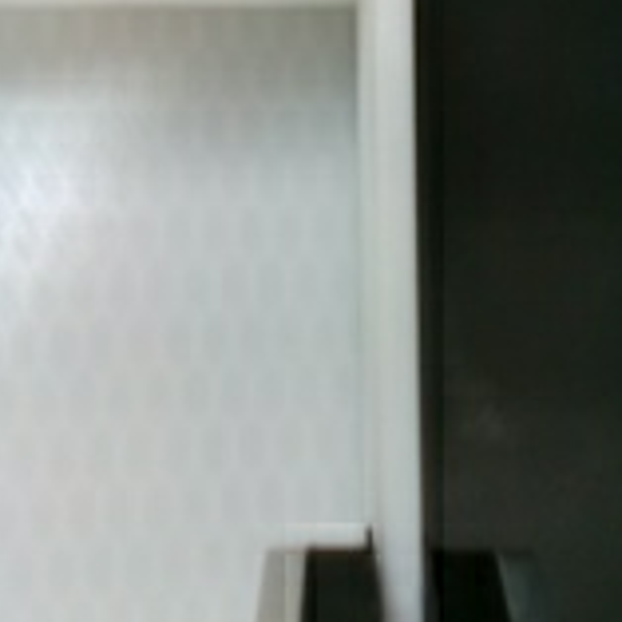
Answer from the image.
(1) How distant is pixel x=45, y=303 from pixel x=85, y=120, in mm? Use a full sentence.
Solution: The segment joining pixel x=85, y=120 and pixel x=45, y=303 has a length of 22 mm.
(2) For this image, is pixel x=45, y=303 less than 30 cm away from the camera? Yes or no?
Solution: Yes.
